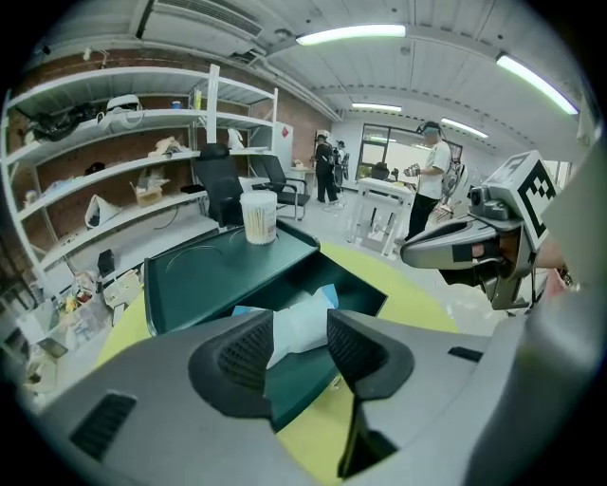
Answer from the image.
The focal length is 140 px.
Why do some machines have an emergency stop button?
It lets someone halt the machine quickly if something dangerous happens.

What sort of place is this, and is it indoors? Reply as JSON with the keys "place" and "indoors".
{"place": "workshop or lab-like room", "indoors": true}

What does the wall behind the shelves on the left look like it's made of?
Reddish-brown brick

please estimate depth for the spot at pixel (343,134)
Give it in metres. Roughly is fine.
roughly 5.1 metres

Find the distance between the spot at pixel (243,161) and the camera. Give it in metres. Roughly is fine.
roughly 2.4 metres

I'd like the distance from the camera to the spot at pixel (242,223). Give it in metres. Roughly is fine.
roughly 1.2 metres

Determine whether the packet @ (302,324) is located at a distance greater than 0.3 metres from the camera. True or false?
false

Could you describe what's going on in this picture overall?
A gripper with black ridged fingers is holding a soft white and light blue item over dark green containers. Behind it is a bright room with cluttered white shelves along one side and black office chairs. A few people are standing further back.

